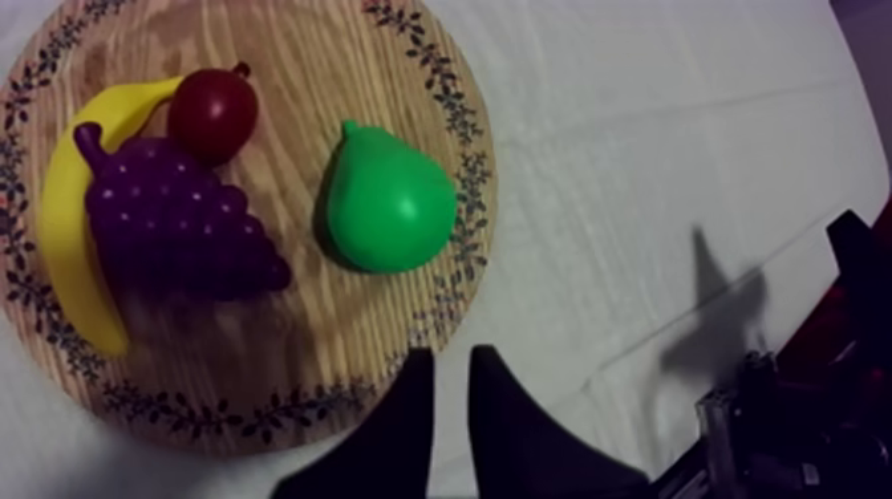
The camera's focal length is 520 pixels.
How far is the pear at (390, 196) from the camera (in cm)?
27.3
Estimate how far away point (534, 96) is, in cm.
37.3
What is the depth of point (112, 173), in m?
0.203
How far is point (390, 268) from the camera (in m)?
0.263
